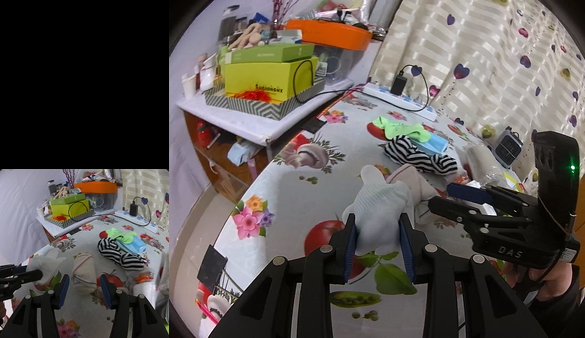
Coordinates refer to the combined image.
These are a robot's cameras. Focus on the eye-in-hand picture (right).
[request] Let me know the depth of the spot at pixel [276, 172]. Measure in inches.
[reply] About 7.2 inches.
[request] How far apart are the spot at pixel [276, 172] and the spot at pixel [307, 156] in real space, point to point? Measure in inches.
[reply] About 2.1 inches.
[request] Say the depth of the knitted white glove at [379, 208]. Measure in inches.
[reply] About 4.2 inches.
[request] Give me the depth of the spot at pixel [460, 114]. Measure in inches.
[reply] About 22.6 inches.
[request] Are the camera and the fruit-print tablecloth at [293, 197] separated by more than 4.2 inches?
[reply] Yes.
[request] how much farther is the spot at pixel [342, 146] compared to the spot at pixel [307, 156]
Measure in inches.
[reply] About 1.5 inches.
[request] Next, the distance between the knitted white glove at [379, 208] and the fruit-print tablecloth at [293, 197]. Measure in inches.
[reply] About 4.7 inches.
